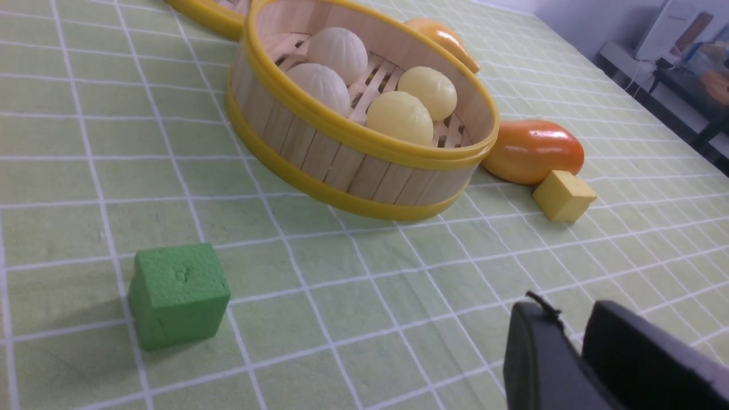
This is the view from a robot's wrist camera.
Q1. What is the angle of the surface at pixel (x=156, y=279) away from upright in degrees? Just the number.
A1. 90

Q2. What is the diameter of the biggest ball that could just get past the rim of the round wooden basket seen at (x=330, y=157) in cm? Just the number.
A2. 20

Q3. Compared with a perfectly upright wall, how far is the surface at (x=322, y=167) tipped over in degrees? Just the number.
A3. 0

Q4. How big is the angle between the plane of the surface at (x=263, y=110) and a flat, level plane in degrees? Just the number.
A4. 90

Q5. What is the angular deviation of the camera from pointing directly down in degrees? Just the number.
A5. 52

